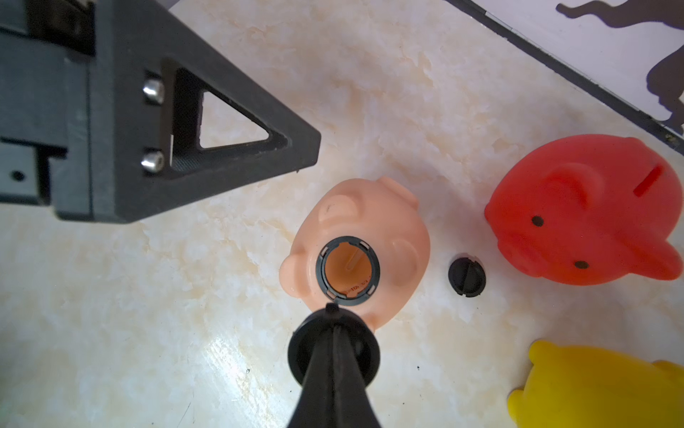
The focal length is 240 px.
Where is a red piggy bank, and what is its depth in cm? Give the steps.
Location: (583, 211)
Opposite edges: (583, 135), (583, 285)
Size in pixels = 285 - 135 = 150 px
True size ≈ 10.8 cm
Distance from the camera = focal length * true size / size in pixels = 240 * 10.8 / 150 = 17.3 cm
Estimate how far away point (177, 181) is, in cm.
8.3
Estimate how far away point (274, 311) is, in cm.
25.1
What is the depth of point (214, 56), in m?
0.08
